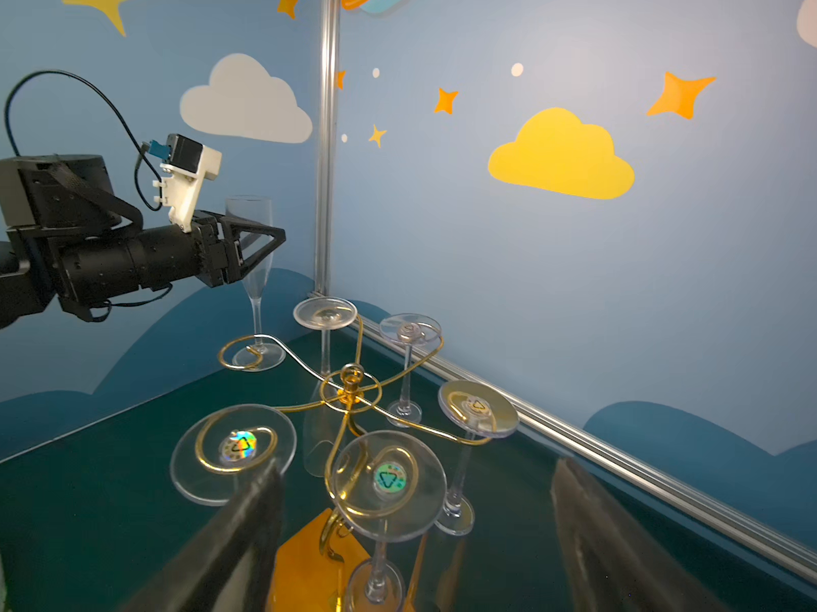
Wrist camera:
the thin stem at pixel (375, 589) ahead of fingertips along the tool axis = 6 centimetres
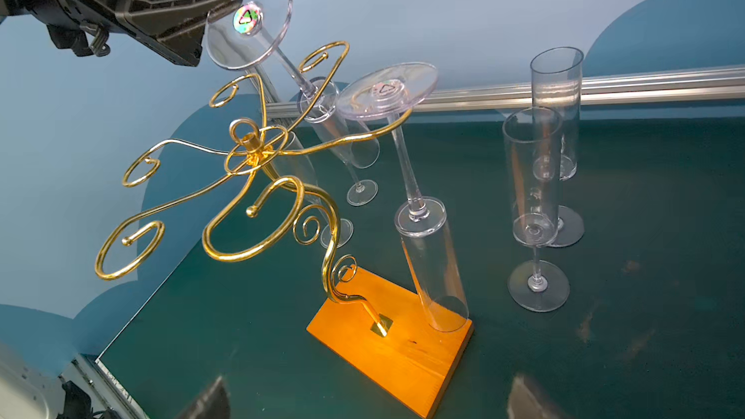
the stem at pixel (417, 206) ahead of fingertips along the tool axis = 19 centimetres
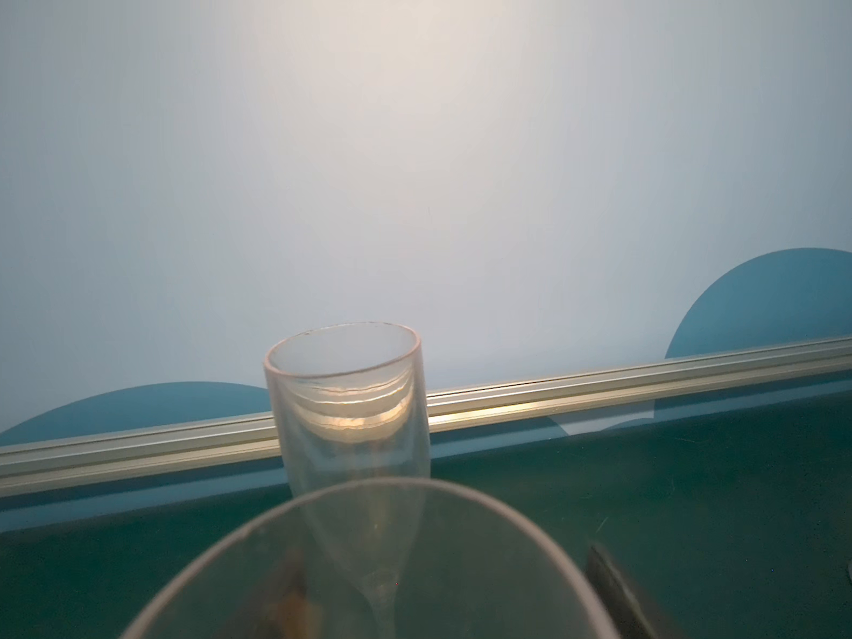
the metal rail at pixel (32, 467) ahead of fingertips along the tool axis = 17 centimetres
